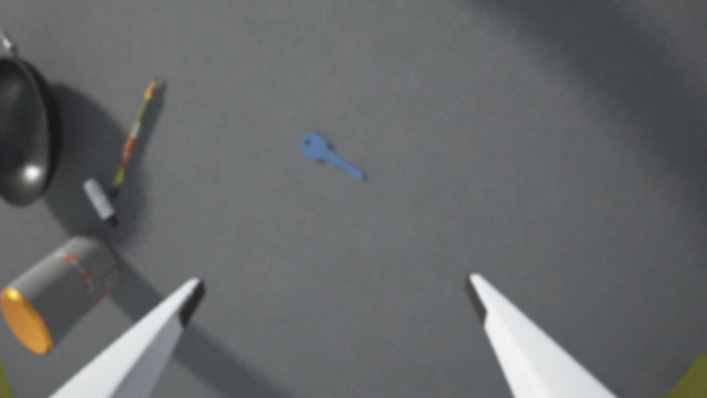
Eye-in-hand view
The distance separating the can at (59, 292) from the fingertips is 263 mm.
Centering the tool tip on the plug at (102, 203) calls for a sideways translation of 225 mm left.
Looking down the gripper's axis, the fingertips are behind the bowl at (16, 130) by 166 mm.
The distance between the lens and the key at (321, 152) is 271 mm.
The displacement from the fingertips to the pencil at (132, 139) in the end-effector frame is 178 mm left, 33 mm up and 154 mm forward.
